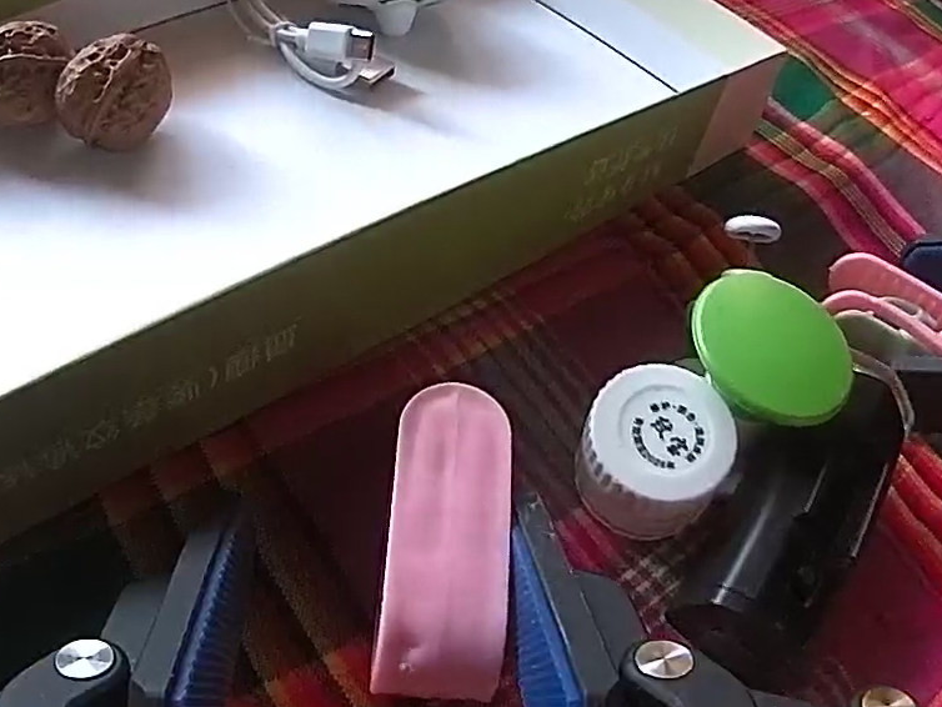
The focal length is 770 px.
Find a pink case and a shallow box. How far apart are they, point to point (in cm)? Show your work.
Pink case: at (444, 617), depth ~ 10.0 cm
Shallow box: at (13, 312), depth ~ 15.3 cm
Offset across the image ~ 9.7 cm
Depth offset = 15.3 - 10.0 = 5.3 cm
Distance = sqrt(offset across the image**2 + depth offset**2) = sqrt(9.7**2 + 5.3**2) = 11.1 cm
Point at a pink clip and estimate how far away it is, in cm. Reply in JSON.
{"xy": [867, 285], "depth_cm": 17.1}
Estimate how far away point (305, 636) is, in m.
0.116
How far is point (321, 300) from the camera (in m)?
0.130
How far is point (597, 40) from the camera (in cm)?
24.0
